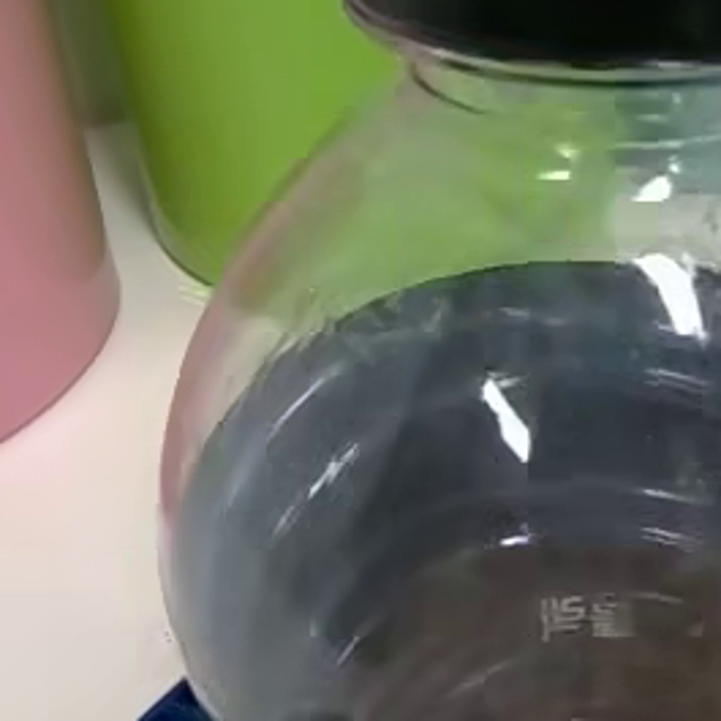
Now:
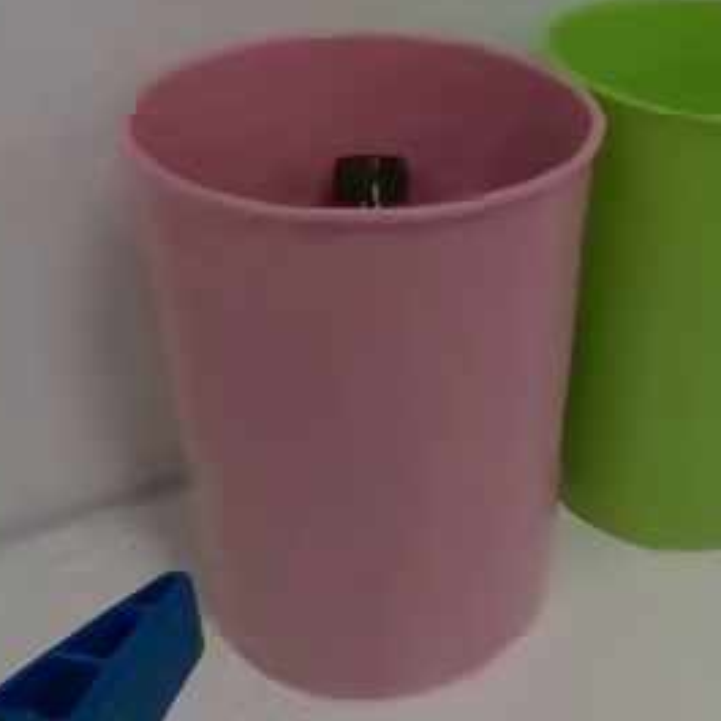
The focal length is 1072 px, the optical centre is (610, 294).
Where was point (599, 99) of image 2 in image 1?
out of view
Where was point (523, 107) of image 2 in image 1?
out of view
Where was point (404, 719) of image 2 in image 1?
out of view
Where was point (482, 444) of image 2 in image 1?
out of view
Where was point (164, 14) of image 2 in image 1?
out of view
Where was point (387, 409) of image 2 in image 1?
out of view
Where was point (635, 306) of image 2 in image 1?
out of view
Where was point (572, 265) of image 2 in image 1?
out of view
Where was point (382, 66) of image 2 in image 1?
out of view
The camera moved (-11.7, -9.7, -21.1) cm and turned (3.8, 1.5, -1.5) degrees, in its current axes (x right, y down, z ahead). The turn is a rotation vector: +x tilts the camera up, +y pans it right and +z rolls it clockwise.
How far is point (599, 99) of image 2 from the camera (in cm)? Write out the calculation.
In image 1: out of view, so can't triangulate
Depth ≈ 41.0 cm
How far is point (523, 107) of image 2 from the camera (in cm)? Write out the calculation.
In image 1: out of view, so can't triangulate
Depth ≈ 43.0 cm
